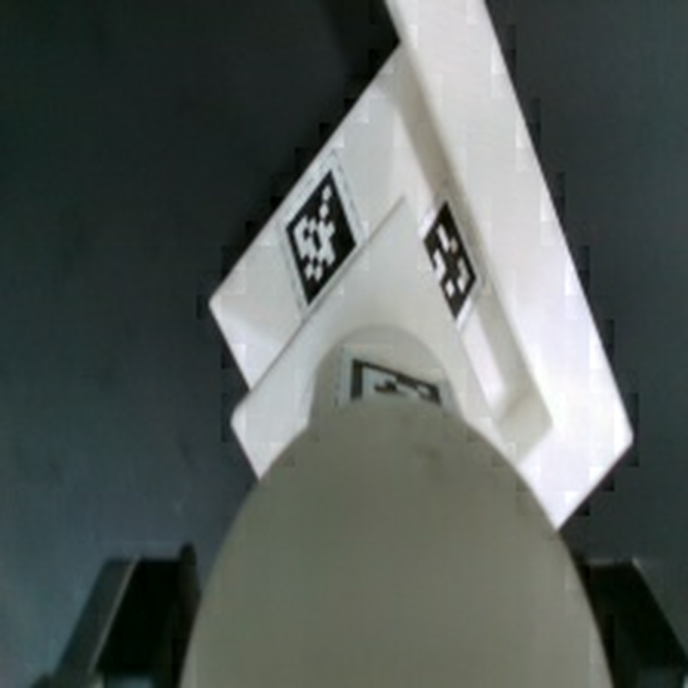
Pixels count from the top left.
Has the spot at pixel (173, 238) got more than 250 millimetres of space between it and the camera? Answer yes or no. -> no
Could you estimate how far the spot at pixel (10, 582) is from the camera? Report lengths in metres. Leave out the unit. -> 0.209
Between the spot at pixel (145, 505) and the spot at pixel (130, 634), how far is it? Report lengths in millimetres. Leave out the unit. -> 133
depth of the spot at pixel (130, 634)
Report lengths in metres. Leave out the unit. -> 0.079
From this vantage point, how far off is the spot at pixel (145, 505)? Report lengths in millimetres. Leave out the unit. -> 203
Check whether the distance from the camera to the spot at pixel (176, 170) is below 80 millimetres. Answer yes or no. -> no
